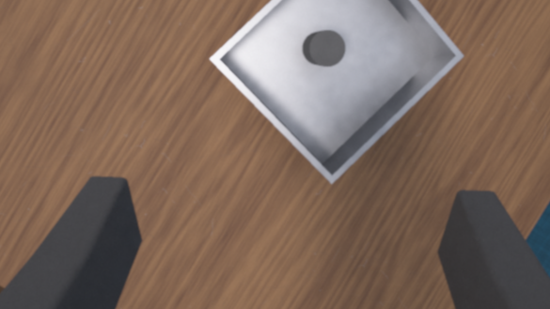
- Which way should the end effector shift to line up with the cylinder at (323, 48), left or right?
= right
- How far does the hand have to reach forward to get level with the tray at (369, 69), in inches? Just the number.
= 10.9
